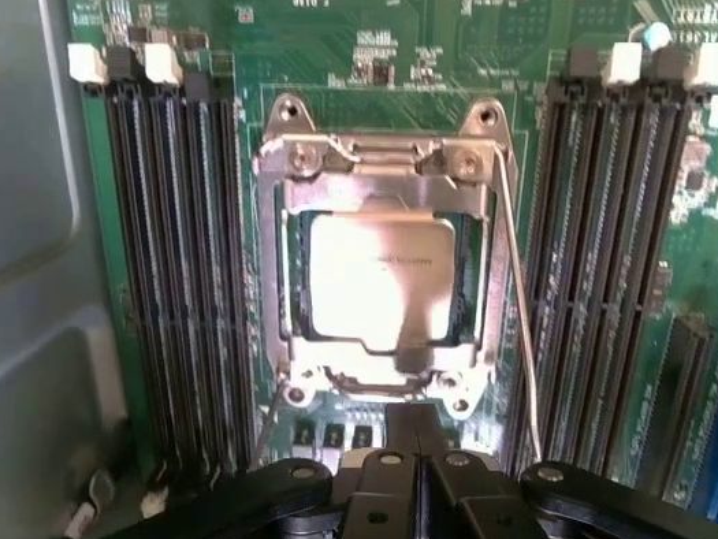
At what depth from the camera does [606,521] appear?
89 mm

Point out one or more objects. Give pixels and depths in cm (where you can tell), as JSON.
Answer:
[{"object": "silvery cpu cover", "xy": [374, 166], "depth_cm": 15.1}, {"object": "thin wire locking lever", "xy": [521, 316]}]

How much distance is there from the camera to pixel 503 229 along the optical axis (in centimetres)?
15.6

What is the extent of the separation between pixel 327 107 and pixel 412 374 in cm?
8.6

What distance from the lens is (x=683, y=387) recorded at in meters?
0.161

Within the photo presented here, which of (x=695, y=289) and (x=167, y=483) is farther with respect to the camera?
(x=167, y=483)

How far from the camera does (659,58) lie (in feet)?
0.406

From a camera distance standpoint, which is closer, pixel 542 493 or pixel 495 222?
pixel 542 493

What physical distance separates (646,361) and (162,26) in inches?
6.97

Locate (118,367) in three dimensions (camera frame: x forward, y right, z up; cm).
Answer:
(19.1, -8.5, -3.5)

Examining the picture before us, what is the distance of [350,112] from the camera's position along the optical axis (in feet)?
0.499

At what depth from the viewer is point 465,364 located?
0.556 feet

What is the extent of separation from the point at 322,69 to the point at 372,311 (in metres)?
0.071

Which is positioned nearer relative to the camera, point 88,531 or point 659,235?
point 659,235

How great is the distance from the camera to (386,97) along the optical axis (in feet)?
0.491

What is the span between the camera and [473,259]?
0.520 ft

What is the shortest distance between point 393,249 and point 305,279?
1.12 inches

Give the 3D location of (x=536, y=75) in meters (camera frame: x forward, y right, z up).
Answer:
(0.144, 0.048, 0.052)
